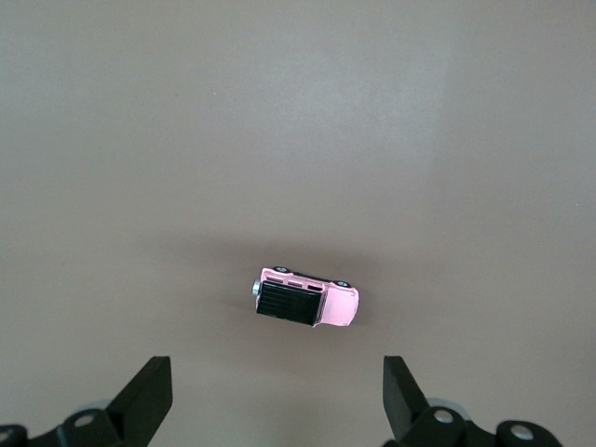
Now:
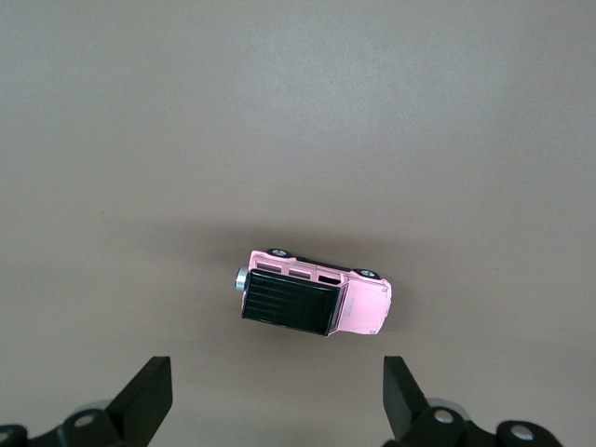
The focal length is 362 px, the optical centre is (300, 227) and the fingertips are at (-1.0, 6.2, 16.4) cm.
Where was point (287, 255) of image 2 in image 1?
[287, 271]
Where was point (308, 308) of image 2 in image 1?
[301, 307]
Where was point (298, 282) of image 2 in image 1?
[294, 289]
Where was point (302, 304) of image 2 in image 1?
[297, 304]
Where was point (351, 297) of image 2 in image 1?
[330, 300]
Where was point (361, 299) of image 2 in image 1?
[337, 301]
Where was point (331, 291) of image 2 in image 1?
[316, 295]
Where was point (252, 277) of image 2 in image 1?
[264, 286]
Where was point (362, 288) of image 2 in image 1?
[337, 293]
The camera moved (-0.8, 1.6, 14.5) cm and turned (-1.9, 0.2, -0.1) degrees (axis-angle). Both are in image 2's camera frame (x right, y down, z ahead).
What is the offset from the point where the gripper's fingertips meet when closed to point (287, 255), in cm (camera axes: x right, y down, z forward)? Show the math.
Same point in image 1: (287, 271)
Lens distortion: small
Without the rotation = (287, 271) rotated by (1.9, -0.2, 0.1) degrees = (286, 259)
Parallax in y = 259 - 255 = 4 px, too small to triangulate
Estimated depth ≈ 31.0 cm
Right of the camera = (x - centre x) · depth / focal length = (287 - 300) · 31.0 / 362 = -1.1 cm
Down from the camera = (y - centre y) · depth / focal length = (255 - 227) · 31.0 / 362 = 2.4 cm
From the fingertips = (right, down, depth) - fingertips = (-1.1, 2.4, 31.0) - (-1.0, 6.2, 16.4) = (-0.1, -3.8, 14.6) cm
If I closed now, would that point be between the fingertips? no
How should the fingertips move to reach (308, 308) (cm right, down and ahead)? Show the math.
Same point in image 1: (301, 307)
Lens distortion: small
Without the rotation = (301, 307) rotated by (1.9, -0.2, 0.1) degrees = (300, 294)
Parallax in y = 294 - 308 = -14 px
Pixels from centre = 294 - 227 = 67 px
Depth = (focal length · move down - pixels from centre · move ahead) / parallax = (362 · 1.6 - 67 · 14.5) / (-14) = (579.2 - 971.5) / (-14) = -392.3 / (-14) = 28.0 cm
Right of the camera = (x - centre x) · depth / focal length = (308 - 300) · 28.0 / 362 = 0.6 cm
Down from the camera = (y - centre y) · depth / focal length = (308 - 227) · 28.0 / 362 = 6.3 cm
From the fingertips = (right, down, depth) - fingertips = (0.6, 6.3, 28.0) - (-1.0, 6.2, 16.4) = (1.6, 0.1, 11.6) cm
If I closed now, would that point be between the fingertips? no
